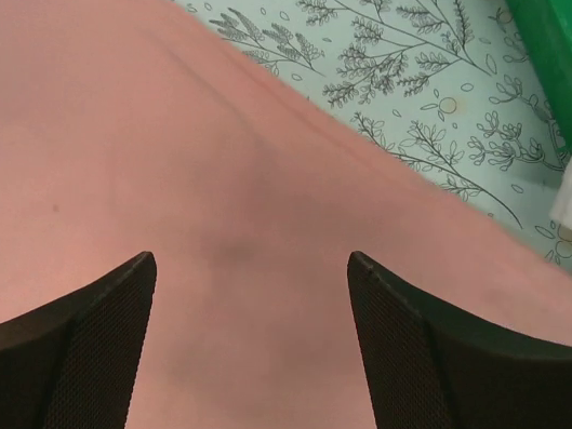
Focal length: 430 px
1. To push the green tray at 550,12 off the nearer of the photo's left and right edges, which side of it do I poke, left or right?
left
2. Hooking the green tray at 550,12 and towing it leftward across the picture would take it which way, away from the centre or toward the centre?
toward the centre
